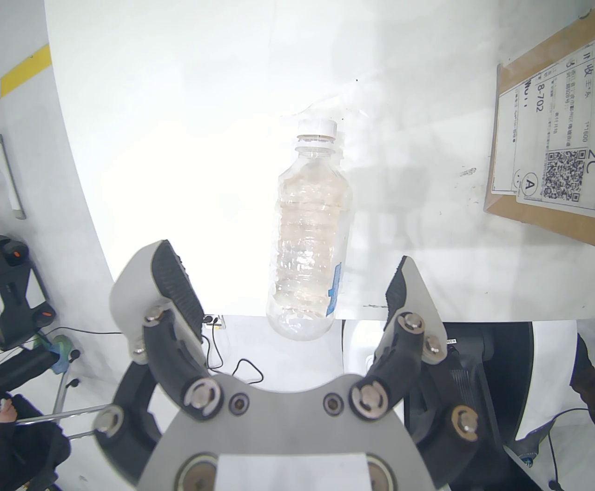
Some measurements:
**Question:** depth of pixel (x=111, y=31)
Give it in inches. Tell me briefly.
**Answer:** In this image, the depth of pixel (x=111, y=31) is roughly 8.1 in.

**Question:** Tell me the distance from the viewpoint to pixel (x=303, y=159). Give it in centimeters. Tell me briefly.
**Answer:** Along the camera's viewing axis, pixel (x=303, y=159) is 17.1 cm out.

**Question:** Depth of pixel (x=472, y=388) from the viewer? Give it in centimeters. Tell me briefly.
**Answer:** Pixel (x=472, y=388) lies at roughly 54.8 cm from the camera.

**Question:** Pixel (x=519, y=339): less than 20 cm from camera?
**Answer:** no

